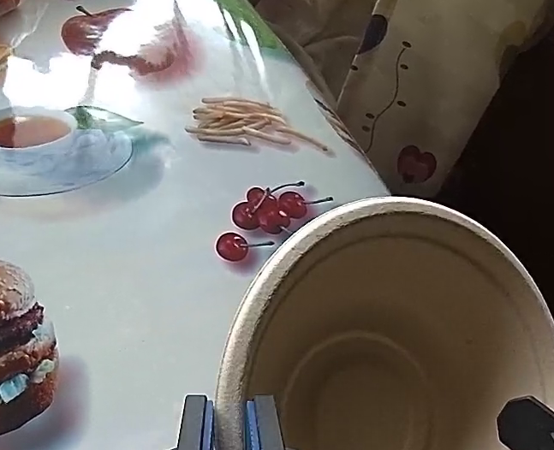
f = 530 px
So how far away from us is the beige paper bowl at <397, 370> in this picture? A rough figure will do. About 189mm.
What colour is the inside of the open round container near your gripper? The inside of the container is beige.
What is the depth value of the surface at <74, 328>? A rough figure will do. About 213mm.
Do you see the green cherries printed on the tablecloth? The printed cherries are red, not green.
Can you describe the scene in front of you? I see a shiny pale tablecloth printed with food pictures, including a burger, a cup of tea, cherries and an apple. A round beige container with an open top is close to me at the lower right, next to my gripper's jaws. Patterned fabric hangs behind the table, with a dark area at the right.
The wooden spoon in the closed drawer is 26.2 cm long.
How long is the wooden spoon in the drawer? The wooden spoon is 26.2 cm long.
